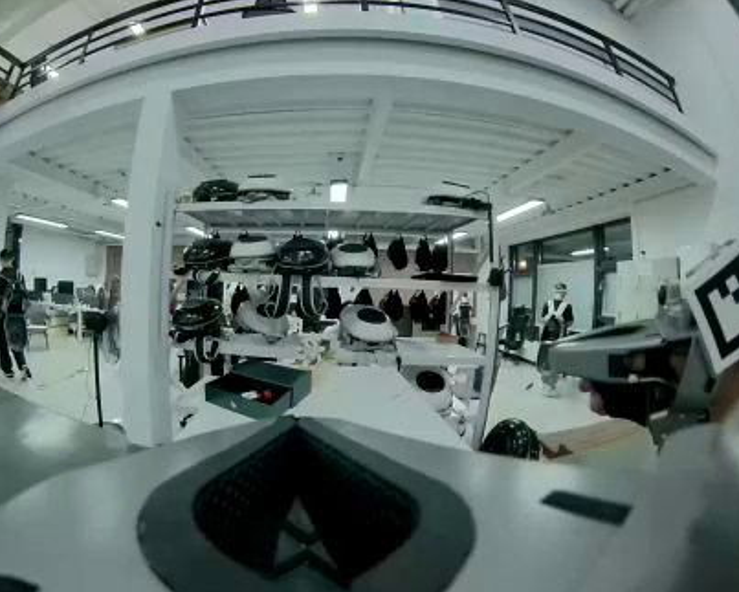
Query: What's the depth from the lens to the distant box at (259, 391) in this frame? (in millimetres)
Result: 806
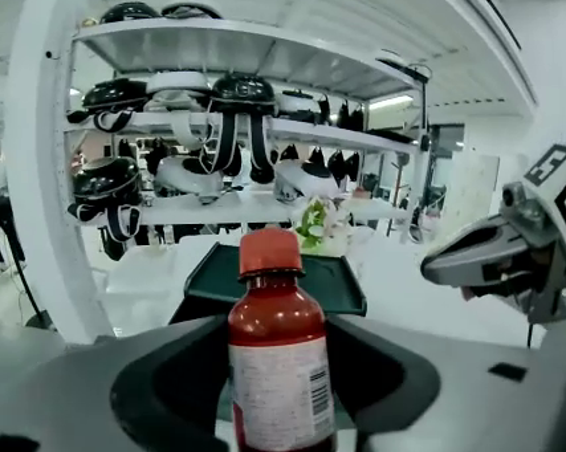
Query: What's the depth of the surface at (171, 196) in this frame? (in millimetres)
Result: 948
